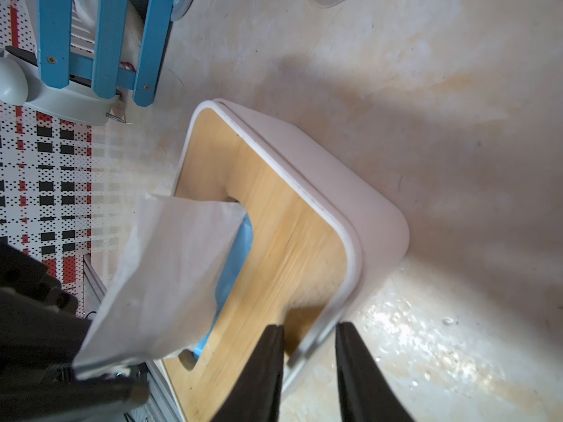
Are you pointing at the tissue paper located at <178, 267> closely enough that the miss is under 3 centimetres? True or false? False
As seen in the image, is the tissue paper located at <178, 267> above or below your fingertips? Above
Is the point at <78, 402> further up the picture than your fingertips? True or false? False
